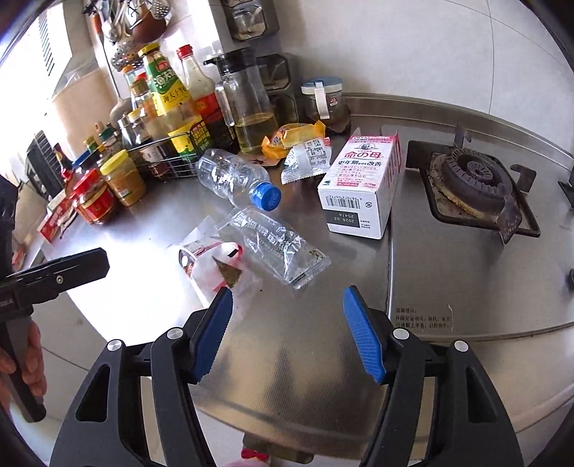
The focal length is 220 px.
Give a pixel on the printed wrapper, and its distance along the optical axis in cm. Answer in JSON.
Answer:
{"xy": [280, 248], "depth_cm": 22.1}

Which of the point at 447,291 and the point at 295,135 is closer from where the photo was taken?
the point at 447,291

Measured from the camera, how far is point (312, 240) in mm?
232

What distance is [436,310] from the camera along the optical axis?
0.142 metres

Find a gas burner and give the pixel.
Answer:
(473, 179)

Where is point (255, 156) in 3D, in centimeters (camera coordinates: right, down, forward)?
(-5.6, -14.1, 37.3)

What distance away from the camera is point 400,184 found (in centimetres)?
24.9

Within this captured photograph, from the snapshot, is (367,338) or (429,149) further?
(429,149)

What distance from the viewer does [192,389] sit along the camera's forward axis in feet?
0.479

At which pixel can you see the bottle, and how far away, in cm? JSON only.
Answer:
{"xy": [236, 177], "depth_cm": 25.5}

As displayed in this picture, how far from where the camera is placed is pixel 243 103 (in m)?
0.306

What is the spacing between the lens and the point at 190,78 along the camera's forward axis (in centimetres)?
31.0

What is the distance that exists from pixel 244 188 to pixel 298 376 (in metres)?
0.201

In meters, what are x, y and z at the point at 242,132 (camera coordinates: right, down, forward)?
(-0.077, -0.183, 0.352)

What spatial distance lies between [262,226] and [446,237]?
0.199m

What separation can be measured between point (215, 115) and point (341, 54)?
31.3cm

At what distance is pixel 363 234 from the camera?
0.686ft

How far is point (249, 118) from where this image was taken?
328 mm

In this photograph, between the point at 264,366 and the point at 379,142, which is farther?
the point at 379,142

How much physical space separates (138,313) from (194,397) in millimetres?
127
